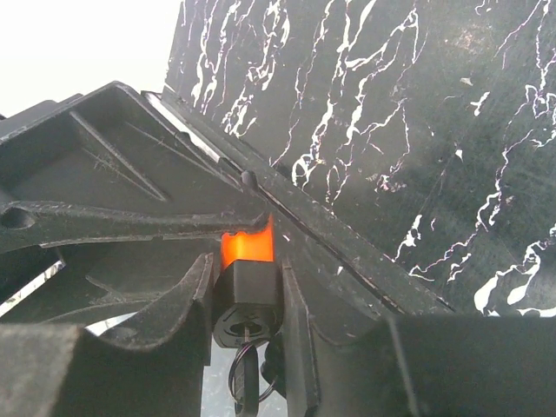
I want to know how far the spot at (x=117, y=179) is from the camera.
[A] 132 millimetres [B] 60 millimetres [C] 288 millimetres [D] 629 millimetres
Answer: [A]
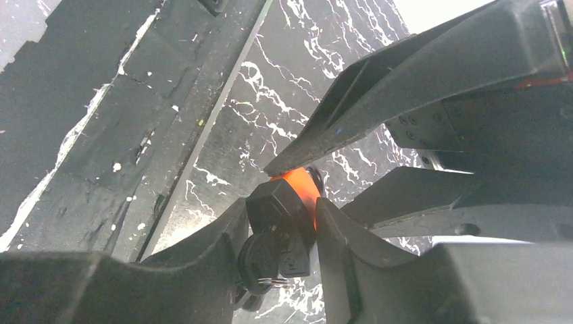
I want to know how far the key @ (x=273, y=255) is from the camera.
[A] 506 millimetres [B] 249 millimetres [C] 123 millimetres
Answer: [C]
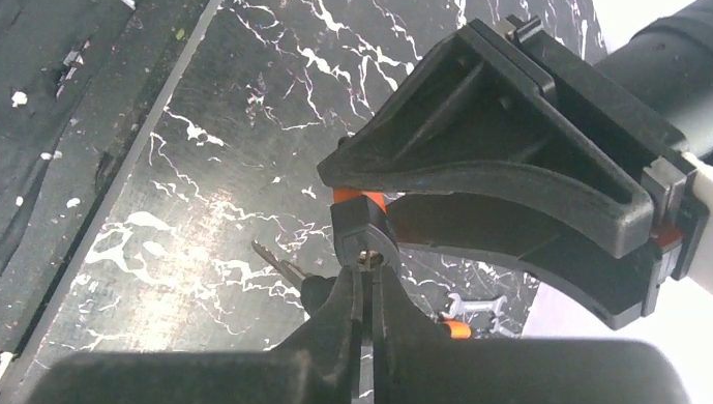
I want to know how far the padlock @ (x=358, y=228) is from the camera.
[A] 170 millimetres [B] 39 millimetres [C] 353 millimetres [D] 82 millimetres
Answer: [A]
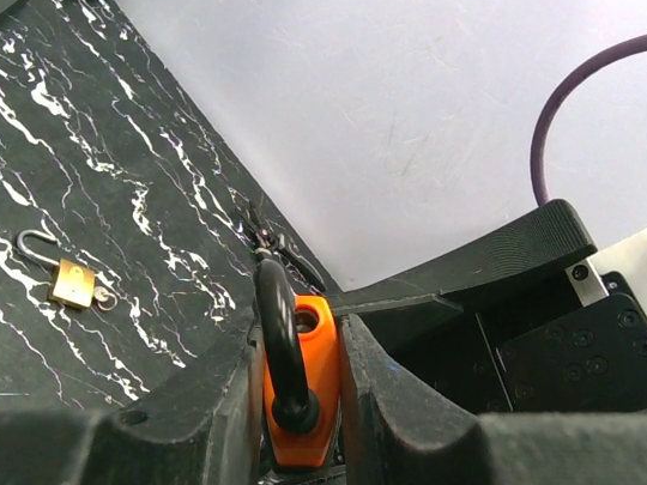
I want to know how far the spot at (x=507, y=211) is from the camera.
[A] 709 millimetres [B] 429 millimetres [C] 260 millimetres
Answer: [A]
